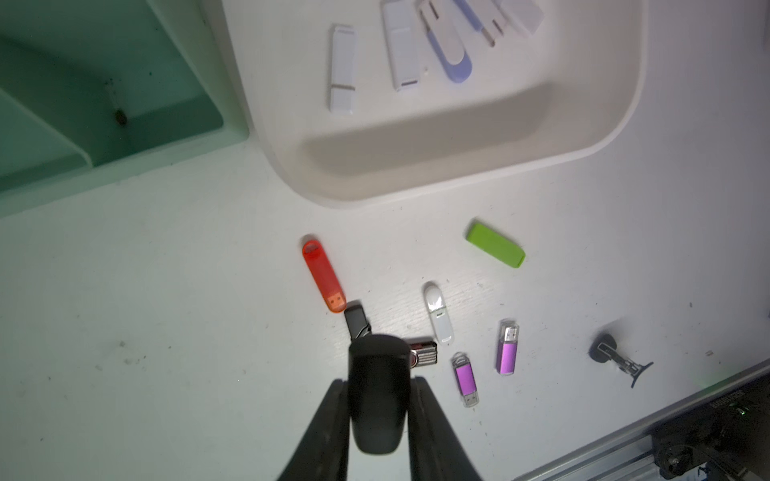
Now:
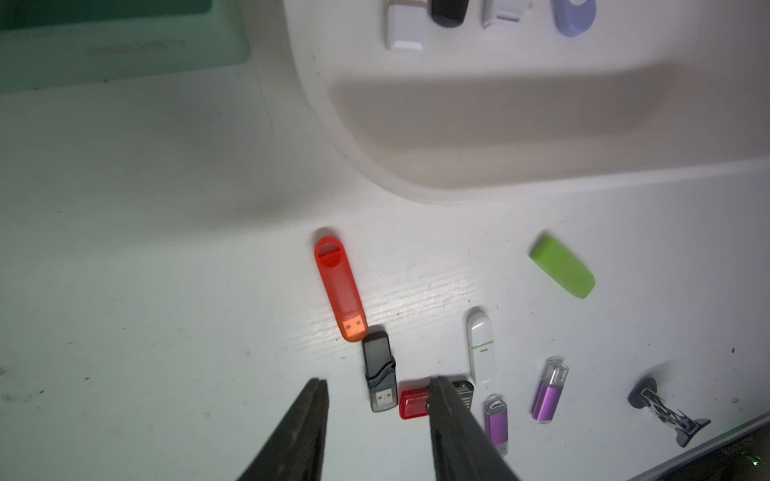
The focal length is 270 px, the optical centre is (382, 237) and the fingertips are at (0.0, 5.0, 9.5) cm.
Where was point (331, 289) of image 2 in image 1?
[316, 276]
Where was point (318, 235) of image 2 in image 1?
[304, 240]
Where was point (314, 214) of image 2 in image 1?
[299, 226]
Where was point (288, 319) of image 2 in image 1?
[291, 300]
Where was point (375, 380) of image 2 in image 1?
[357, 340]
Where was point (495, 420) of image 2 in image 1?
[461, 372]
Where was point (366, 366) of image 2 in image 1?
[350, 331]
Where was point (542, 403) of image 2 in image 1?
[501, 358]
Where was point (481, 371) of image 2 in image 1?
[440, 331]
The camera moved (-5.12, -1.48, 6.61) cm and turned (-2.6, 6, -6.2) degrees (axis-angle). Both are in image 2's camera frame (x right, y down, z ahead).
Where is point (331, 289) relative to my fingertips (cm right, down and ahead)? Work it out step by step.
In image 1: (316, 276)
Lens distortion: small
With the camera's turn undone = (316, 276) rotated by (2.6, -6, 6.2) degrees = (282, 256)
Disparity in x = 282 − 331 = -49 px
Pixels from centre = 282 − 382 = -100 px
Depth = (focal length × move right − pixels from centre × move ahead) / disparity = (270 × (-5.12) − (-100) × 6.61) / (-49) = (-1382.4 − (-661)) / (-49) = -721.4 / (-49) = 14.7 cm
Right of the camera ≈ -2.8 cm
Down from the camera ≈ 2.6 cm
From the fingertips = (right, down, depth) − fingertips = (-2.8, 2.6, 14.7) − (0.0, 5.0, 9.5) = (-2.8, -2.4, 5.2) cm
If I closed now, would that point be between the fingertips? no
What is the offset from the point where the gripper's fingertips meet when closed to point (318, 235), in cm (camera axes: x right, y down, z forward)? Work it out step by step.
In image 1: (304, 240)
Lens distortion: small
With the camera's turn undone = (304, 240) rotated by (2.6, -6, 6.2) degrees = (273, 217)
Disparity in x = 273 − 318 = -45 px
Pixels from centre = 273 − 382 = -109 px
Depth = (focal length × move right − pixels from centre × move ahead) / disparity = (270 × (-5.12) − (-109) × 6.61) / (-45) = (-1382.4 − (-720.49)) / (-45) = -661.91 / (-45) = 14.7 cm
Right of the camera = (x − centre x) × depth / focal length = (318 − 382) × 14.7 / 270 = -3.5 cm
Down from the camera = (y − centre y) × depth / focal length = (235 − 237) × 14.7 / 270 = -0.1 cm
From the fingertips = (right, down, depth) − fingertips = (-3.5, -0.1, 14.7) − (0.0, 5.0, 9.5) = (-3.5, -5.1, 5.2) cm
If I closed now, would that point be between the fingertips? no
